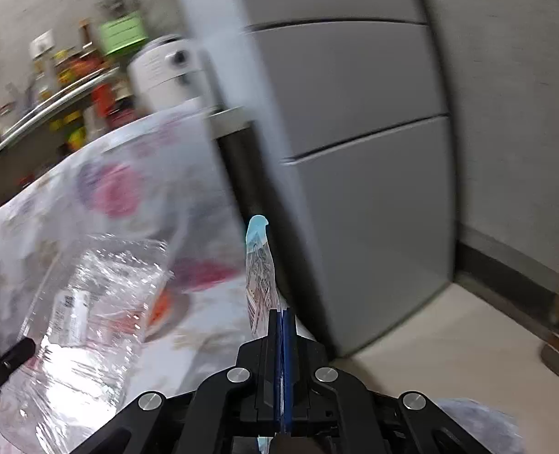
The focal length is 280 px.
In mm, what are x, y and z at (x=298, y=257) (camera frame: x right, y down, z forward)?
(47, 77, 717)

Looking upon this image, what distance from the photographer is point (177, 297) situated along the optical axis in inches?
20.55

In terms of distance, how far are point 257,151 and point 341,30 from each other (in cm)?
34.7

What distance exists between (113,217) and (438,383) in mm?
880

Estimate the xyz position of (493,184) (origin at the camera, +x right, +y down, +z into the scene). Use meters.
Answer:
(0.646, -0.143, 0.670)

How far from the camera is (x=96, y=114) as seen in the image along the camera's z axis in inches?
28.52

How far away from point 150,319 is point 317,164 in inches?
16.66

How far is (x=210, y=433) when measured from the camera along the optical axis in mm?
52

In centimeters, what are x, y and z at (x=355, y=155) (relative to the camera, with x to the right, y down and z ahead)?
(16.1, -15.2, 57.4)

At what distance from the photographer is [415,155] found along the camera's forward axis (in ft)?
2.112

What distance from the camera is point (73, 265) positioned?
45.4cm

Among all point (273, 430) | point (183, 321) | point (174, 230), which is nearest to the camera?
point (273, 430)

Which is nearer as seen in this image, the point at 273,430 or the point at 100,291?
the point at 273,430

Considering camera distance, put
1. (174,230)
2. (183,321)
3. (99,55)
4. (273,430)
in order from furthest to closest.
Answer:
(99,55)
(174,230)
(183,321)
(273,430)

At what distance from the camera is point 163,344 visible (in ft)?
1.285

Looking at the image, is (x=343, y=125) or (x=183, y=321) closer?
(x=183, y=321)

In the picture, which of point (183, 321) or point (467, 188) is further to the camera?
point (467, 188)

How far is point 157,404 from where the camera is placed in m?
0.060

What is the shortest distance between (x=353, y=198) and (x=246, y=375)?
565 millimetres

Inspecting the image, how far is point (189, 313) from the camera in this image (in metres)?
0.454

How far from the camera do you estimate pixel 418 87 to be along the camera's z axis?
1.941 ft

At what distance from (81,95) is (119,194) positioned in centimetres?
56.2

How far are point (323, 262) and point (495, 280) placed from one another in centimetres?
67.4
